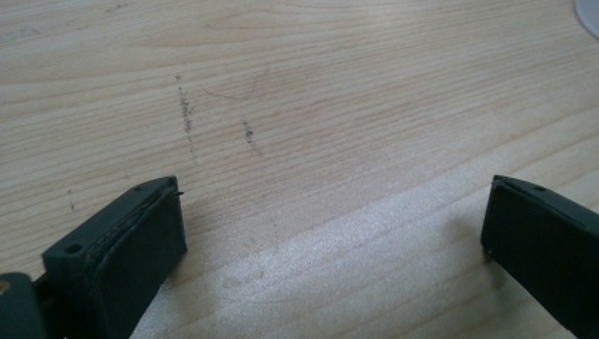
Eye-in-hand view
(1) depth from camera for the table @ (339, 106)
Solution: approximately 11.8 centimetres
(2) Range to pixel (150, 126)?
Solution: approximately 11.4 centimetres
(3) How far away does pixel (512, 185) sit from the point where this was shot?
Solution: approximately 7.5 centimetres
(4) distance from camera to pixel (531, 178)?
Solution: approximately 10.3 centimetres
(5) How much is the distance from pixel (150, 126) to pixel (318, 146)?
Solution: approximately 6.3 centimetres
(6) If you measured straight from the table @ (339, 106) to pixel (502, 194) with a ruler, what would you get?
Solution: approximately 6.2 centimetres
(7) Could you estimate how far pixel (137, 86) is from the camera?
Solution: approximately 12.3 centimetres
(8) what is distance of pixel (318, 146) to the camera
Solution: approximately 11.0 centimetres
